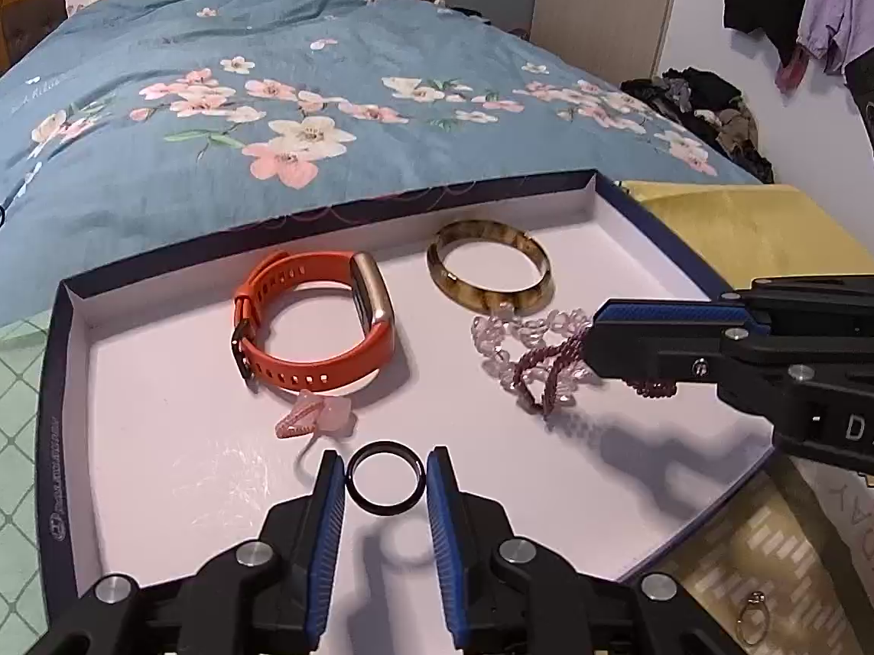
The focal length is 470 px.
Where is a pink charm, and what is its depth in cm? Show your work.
Location: (311, 415)
Opposite edges: (286, 415), (350, 408)
Apparent size = √((350 - 286)² + (415 - 408)²) = 64 px
True size ≈ 2.3 cm
Depth = focal length · true size / apparent size = 470 · 2.3 / 64 = 16.9 cm
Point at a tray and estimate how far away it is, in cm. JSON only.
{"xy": [163, 463], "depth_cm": 15.3}
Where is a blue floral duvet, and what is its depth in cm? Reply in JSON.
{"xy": [214, 131], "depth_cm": 43.3}
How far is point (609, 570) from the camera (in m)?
0.13
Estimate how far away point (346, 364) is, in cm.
16.5
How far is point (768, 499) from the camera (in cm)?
14.5
